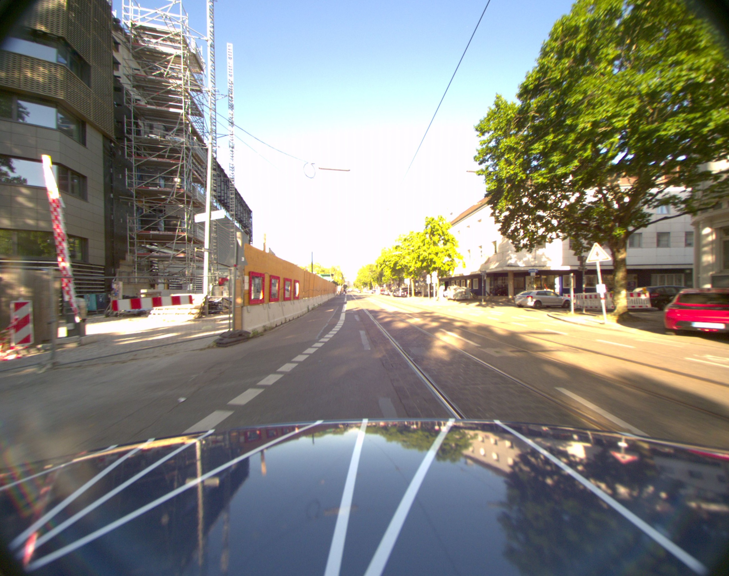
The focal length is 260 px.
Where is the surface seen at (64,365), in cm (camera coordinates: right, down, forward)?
(-677, 166, 574)

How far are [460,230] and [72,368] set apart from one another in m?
38.8

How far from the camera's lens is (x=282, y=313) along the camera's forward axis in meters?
12.0

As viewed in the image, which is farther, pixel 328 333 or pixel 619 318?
pixel 619 318

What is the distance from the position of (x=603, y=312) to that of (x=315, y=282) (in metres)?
19.8

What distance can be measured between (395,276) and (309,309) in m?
40.7

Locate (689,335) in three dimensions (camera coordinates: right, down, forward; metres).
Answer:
(9.47, 1.32, 7.49)

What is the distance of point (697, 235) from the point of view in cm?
1302

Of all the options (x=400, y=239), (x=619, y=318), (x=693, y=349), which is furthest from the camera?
(x=400, y=239)

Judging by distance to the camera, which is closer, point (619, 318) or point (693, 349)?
point (693, 349)

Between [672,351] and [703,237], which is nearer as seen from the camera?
[672,351]

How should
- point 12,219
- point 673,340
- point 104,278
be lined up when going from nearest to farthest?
point 673,340 < point 12,219 < point 104,278

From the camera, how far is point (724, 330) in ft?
22.7

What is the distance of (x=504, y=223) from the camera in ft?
49.4

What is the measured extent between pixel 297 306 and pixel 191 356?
865cm

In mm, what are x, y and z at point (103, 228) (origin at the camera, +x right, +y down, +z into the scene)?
(-15787, -3765, 15377)

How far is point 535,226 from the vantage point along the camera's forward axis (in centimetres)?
1734

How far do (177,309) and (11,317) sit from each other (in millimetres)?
3381

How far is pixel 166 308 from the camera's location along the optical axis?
6.53 metres

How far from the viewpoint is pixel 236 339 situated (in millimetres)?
7267

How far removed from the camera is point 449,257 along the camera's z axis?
1339 inches

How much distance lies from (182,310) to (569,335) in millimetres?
12715

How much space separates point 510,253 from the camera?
84.1ft
